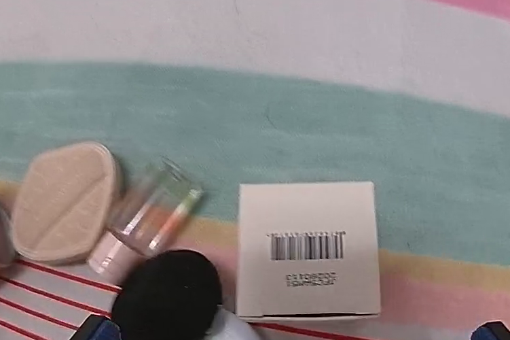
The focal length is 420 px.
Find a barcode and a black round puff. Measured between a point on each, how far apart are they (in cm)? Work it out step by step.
Barcode: pixel (309, 249), depth ≈ 14.6 cm
Black round puff: pixel (168, 304), depth ≈ 15.8 cm
Offset across the image ≈ 6.0 cm
Depth offset = 15.8 - 14.6 = 1.2 cm
Straight-line distance = √(offset across the image² + depth offset²) = √(6.0² + 1.2²) = 6.1 cm
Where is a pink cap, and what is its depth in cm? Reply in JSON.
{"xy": [113, 257], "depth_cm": 17.0}
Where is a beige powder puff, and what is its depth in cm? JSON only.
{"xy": [66, 202], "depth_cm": 18.1}
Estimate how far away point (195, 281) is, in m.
0.164
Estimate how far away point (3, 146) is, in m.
0.215
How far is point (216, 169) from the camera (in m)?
0.205
